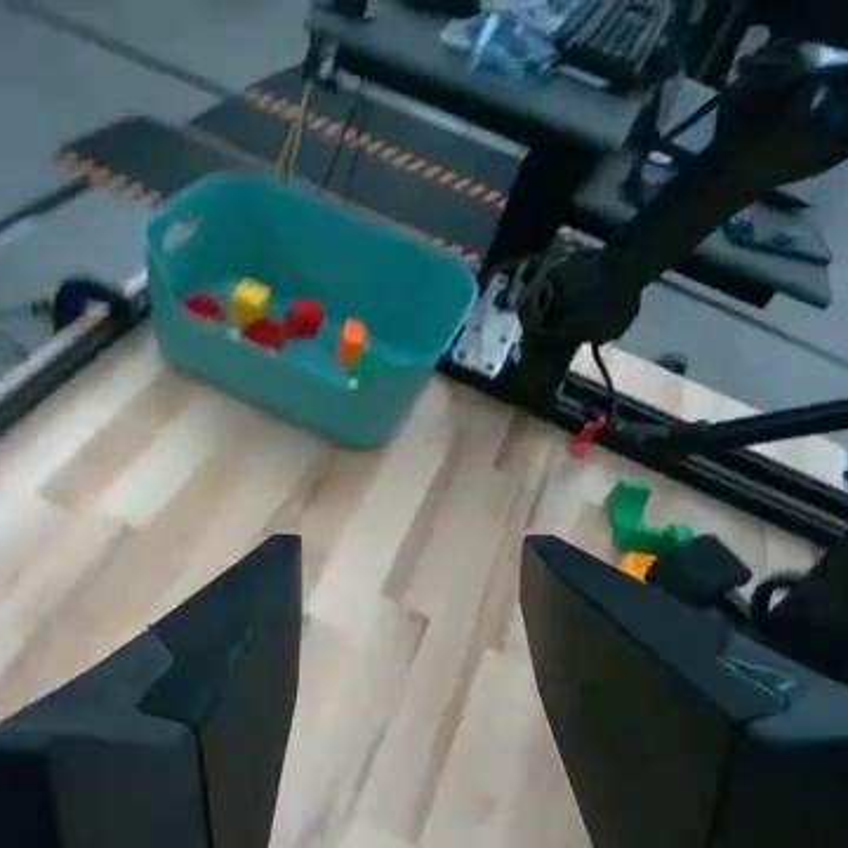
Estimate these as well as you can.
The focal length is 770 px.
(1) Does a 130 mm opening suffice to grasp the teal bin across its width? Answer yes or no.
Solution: no
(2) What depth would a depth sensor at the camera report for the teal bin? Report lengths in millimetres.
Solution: 759 mm
